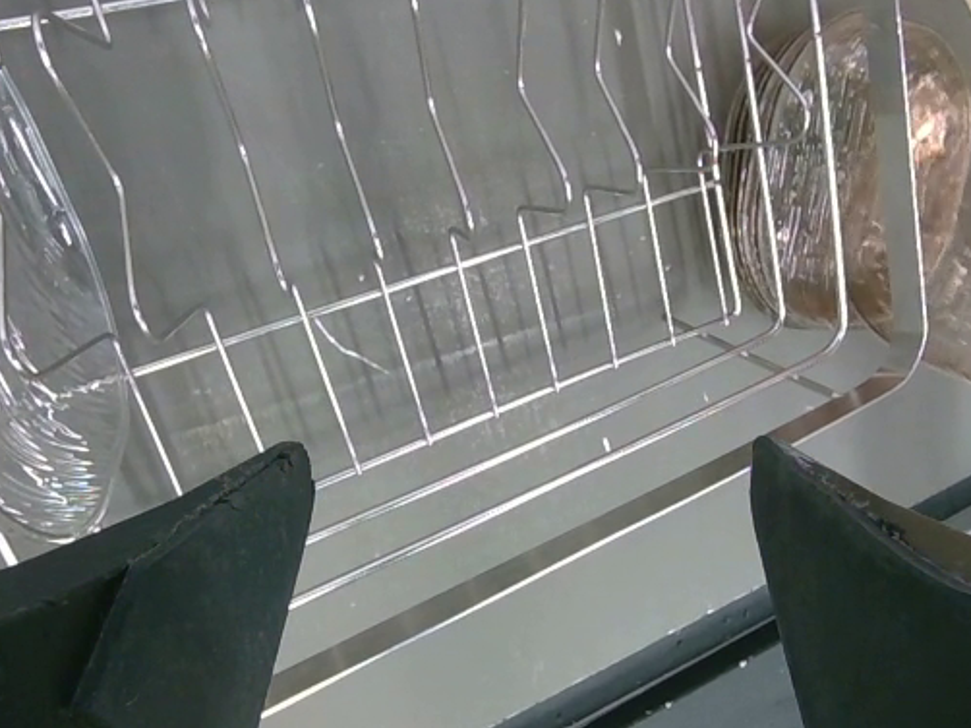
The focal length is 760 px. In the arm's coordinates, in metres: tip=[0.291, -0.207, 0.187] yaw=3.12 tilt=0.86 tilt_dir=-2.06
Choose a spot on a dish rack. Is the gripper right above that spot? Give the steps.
Dish rack: pixel (385, 148)
Where the gripper would land: (336, 362)
Error right in the picture ~ 0.022 m
Error up in the picture ~ 0.083 m
Picture right, in the arm's axes = (cos(yaw), sin(yaw)) = (cos(3.12), sin(3.12)) = (-1.000, 0.022)
Picture up, in the arm's axes = (-sin(yaw), cos(yaw)) = (-0.022, -1.000)
Move = error right * picture right + error up * picture up = 0.022 * (-1.000, 0.022) + 0.083 * (-0.022, -1.000) = (-0.024, -0.083) m
New position = tip + move = (0.291, -0.207) + (-0.024, -0.083) = (0.267, -0.290) m
Length of the move = sqrt((-0.024)**2 + (-0.083)**2) = 0.086 m
Lined up (within 0.02 m)? 0.086 >= 0.02, so no
